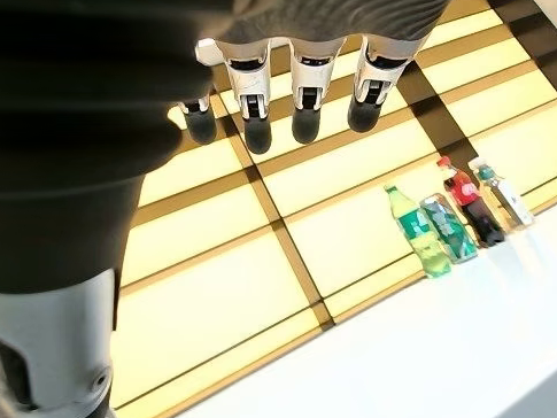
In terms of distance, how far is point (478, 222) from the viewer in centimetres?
84.3

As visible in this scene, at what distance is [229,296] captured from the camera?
85.2 centimetres

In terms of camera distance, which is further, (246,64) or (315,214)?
(315,214)

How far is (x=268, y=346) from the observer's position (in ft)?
2.702

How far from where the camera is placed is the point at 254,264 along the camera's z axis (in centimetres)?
89.0

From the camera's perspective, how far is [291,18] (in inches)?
3.45

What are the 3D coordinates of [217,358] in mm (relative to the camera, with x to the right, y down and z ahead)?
(-136, 334, 794)

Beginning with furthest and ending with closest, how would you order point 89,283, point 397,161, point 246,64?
point 397,161
point 246,64
point 89,283

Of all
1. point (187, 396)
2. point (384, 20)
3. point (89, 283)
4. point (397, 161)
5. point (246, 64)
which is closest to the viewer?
point (89, 283)

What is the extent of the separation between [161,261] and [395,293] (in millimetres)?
548

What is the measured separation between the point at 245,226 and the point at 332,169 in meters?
0.300

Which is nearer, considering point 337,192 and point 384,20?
point 384,20

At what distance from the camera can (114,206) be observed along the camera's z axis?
6.1cm

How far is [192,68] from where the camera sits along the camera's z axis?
2.39 inches

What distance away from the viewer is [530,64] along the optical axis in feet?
4.263

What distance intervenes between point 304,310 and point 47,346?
33.07 inches

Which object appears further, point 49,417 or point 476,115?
point 476,115

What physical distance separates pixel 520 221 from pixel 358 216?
35.3 centimetres

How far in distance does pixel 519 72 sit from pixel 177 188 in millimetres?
1165

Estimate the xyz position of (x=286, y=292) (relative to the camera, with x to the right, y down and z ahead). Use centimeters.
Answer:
(2.0, 20.2, 88.1)

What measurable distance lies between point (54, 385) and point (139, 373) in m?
0.799

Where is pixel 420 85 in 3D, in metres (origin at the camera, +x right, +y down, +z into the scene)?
(0.432, -0.375, 1.168)

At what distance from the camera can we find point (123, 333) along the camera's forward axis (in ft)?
2.566
